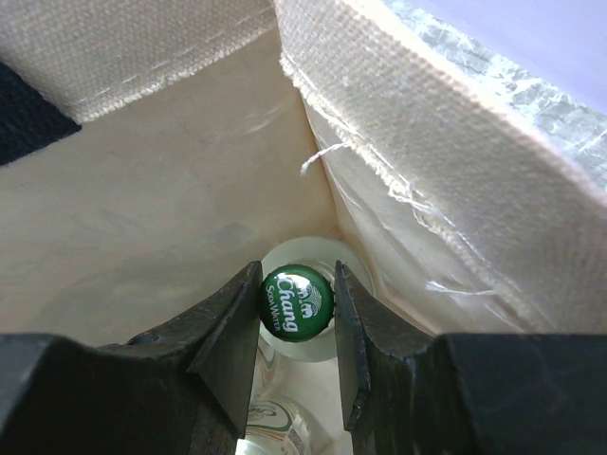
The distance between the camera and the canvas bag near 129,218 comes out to 0.11m.
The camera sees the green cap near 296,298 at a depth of 0.13m.
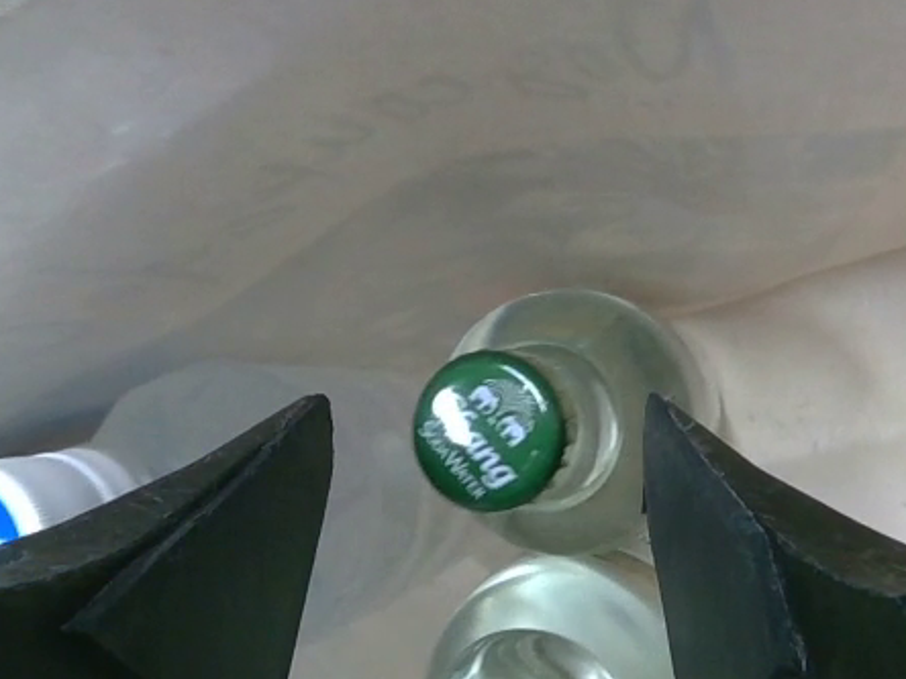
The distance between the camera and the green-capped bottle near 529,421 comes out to 0.13m.
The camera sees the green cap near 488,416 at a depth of 0.13m.
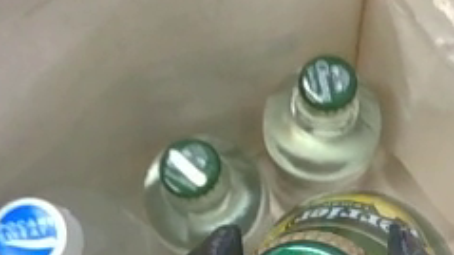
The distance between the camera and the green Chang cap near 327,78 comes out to 0.34m.
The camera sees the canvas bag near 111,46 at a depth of 0.31m.
